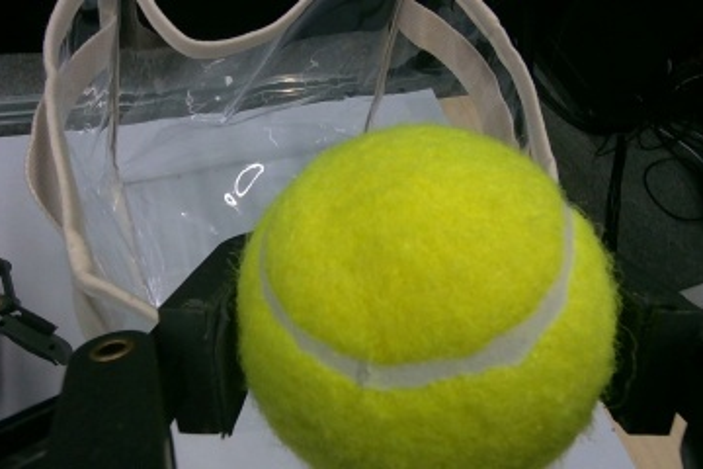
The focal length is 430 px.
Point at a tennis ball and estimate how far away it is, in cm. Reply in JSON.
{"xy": [428, 298], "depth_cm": 5.7}
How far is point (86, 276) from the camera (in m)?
0.125
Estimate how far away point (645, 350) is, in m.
0.070
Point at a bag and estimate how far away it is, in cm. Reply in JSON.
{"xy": [184, 122], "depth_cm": 40.5}
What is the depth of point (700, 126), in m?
1.630
